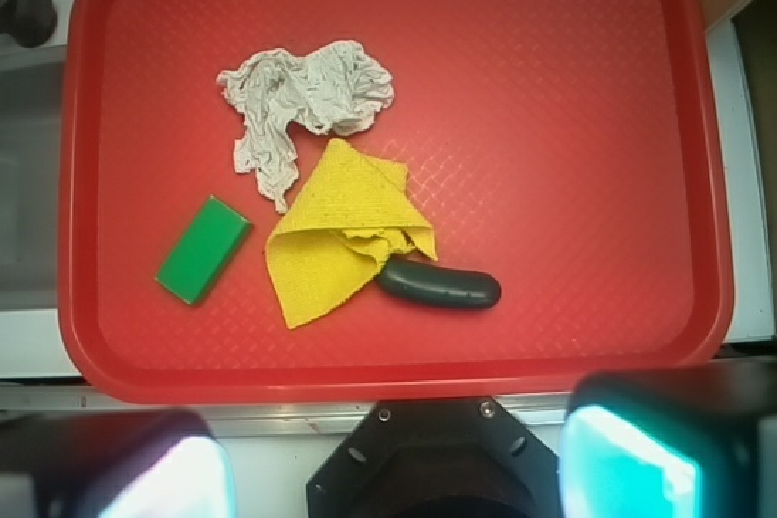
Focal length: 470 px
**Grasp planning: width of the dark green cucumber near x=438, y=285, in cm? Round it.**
Approximately 2 centimeters.

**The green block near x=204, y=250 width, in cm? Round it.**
It measures about 3 centimeters.

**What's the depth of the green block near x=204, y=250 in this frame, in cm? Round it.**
Its depth is about 27 centimeters.

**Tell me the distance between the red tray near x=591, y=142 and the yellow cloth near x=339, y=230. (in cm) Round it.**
Close to 17 centimeters.

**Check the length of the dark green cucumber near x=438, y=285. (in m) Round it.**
Probably 0.07 meters.

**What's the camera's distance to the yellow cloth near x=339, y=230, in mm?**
It's about 260 millimeters away.

